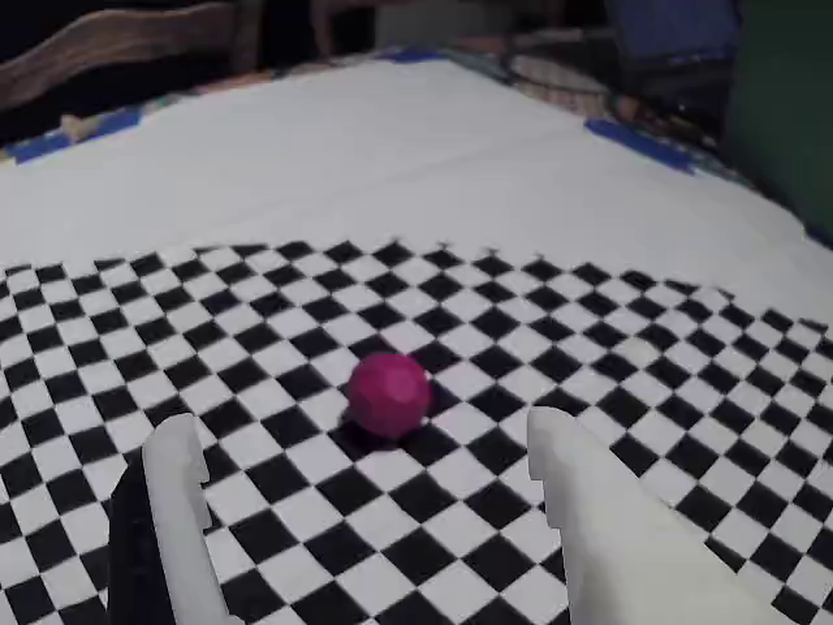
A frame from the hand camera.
1. Ignore everything else; how wide is the pink ball @ (x=388, y=391)? Reply in plain English.
Around 3.1 cm, I'd say.
